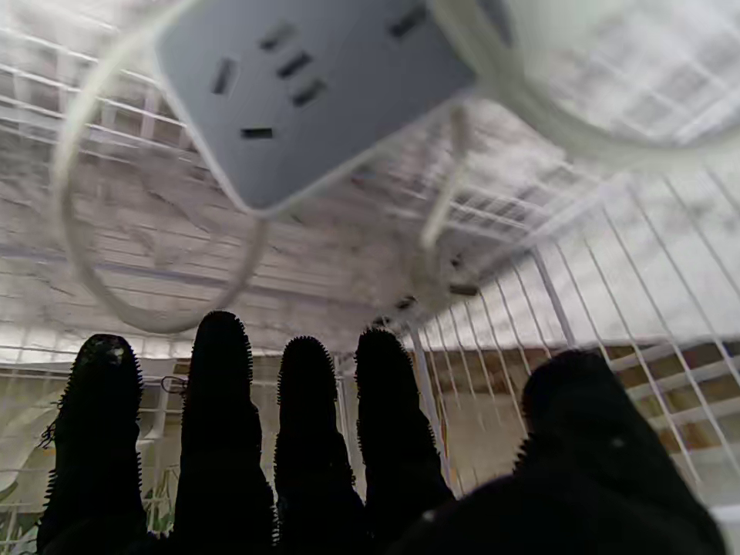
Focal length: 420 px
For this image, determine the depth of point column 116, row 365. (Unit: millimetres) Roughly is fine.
90
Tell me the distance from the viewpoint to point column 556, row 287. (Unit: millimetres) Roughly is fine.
368
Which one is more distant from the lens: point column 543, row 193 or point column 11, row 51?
point column 543, row 193
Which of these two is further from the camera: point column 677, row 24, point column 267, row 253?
point column 267, row 253
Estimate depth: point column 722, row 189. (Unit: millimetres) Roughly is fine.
276
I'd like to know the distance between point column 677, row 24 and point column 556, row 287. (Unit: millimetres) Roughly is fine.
223
